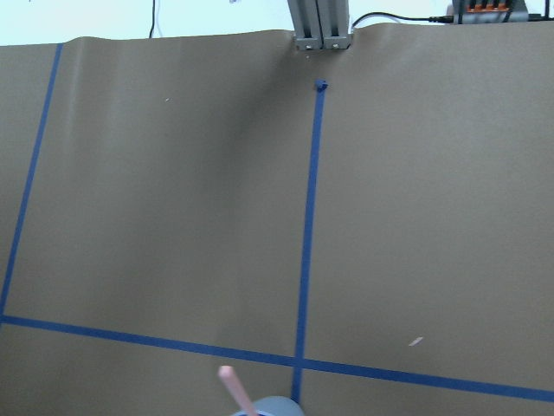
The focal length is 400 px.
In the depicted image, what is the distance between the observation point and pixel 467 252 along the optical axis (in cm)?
41.8

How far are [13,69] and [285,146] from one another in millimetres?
452

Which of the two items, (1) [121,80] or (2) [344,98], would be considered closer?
(2) [344,98]

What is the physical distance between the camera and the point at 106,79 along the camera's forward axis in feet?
1.859

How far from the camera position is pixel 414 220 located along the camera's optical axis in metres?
0.436

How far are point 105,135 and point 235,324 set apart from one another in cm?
31.1

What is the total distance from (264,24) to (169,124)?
0.252m

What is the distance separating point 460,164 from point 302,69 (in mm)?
221

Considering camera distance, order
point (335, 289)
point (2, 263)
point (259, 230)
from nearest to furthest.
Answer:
point (335, 289), point (259, 230), point (2, 263)

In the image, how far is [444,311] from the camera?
411 millimetres

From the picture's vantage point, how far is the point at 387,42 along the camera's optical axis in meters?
0.486

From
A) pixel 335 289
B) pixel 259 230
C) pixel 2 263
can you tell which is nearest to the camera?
pixel 335 289

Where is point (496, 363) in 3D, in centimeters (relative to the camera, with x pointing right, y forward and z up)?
(21.4, 39.1, -15.4)

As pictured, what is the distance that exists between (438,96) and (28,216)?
55.1cm

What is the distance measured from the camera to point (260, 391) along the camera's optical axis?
0.433 m

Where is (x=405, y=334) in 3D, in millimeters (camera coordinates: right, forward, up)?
(132, 414, -132)

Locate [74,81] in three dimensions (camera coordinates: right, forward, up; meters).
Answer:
(-0.295, 0.578, 0.180)

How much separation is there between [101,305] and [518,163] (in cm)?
50.7

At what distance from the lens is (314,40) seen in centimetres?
48.1

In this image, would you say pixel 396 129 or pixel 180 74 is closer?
pixel 396 129

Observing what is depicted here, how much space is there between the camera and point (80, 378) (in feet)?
1.575

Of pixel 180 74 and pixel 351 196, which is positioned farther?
pixel 180 74

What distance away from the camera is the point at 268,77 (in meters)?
0.511
